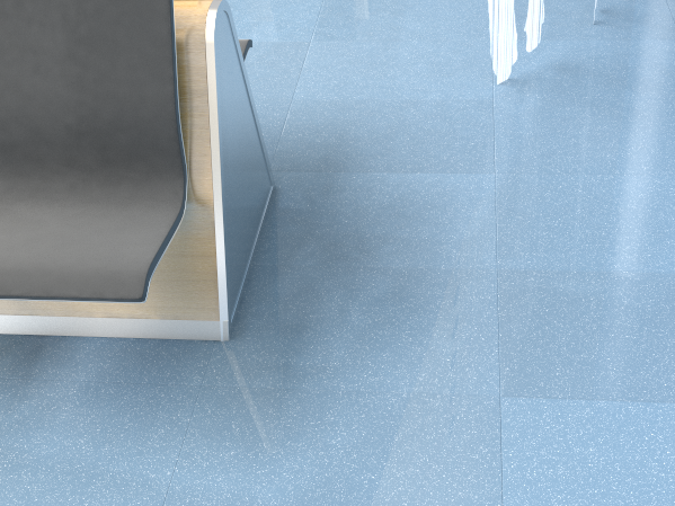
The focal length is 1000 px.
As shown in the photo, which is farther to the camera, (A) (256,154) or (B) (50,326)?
(A) (256,154)

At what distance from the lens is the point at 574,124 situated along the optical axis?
11.2ft

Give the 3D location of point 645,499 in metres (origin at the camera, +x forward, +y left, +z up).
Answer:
(2.16, -0.66, -0.53)

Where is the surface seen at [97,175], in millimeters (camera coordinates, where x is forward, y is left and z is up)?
(2517, 604, 196)

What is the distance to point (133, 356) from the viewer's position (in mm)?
2623

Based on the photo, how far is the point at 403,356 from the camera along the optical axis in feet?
8.38

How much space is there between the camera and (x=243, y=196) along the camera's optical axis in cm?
280

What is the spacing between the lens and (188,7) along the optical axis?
2452 mm

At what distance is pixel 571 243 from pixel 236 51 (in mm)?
1102

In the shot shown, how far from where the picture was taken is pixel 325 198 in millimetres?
3145

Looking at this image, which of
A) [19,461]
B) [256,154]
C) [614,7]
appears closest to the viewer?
[19,461]

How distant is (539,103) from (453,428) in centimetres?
158

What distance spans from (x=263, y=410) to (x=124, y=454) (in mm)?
337

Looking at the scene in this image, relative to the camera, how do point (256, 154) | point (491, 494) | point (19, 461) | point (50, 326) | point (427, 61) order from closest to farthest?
point (491, 494)
point (19, 461)
point (50, 326)
point (256, 154)
point (427, 61)

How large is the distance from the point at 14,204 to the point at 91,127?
0.29 meters

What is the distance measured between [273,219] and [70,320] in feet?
2.31

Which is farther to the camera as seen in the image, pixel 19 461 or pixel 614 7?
pixel 614 7

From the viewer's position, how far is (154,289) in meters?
2.63

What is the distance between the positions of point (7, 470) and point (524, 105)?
2.13 m

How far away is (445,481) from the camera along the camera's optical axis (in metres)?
2.23

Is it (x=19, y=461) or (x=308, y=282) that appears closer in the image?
(x=19, y=461)

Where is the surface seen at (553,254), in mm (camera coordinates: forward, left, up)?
(2848, -617, -3)

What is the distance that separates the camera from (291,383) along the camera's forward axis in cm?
251
